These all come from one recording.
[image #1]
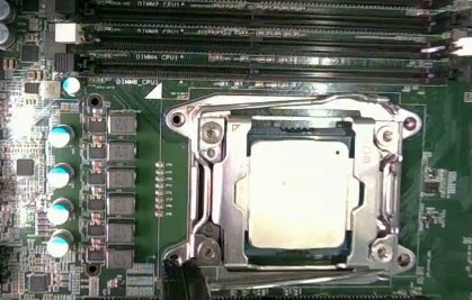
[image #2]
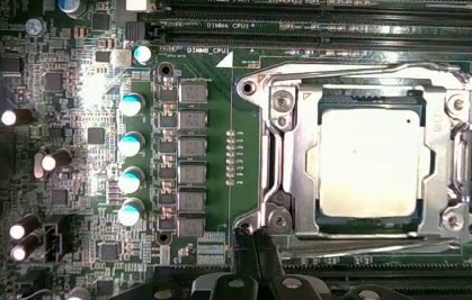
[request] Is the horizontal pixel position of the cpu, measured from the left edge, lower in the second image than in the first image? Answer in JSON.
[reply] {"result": "no"}
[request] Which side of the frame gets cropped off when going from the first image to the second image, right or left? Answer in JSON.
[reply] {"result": "right"}
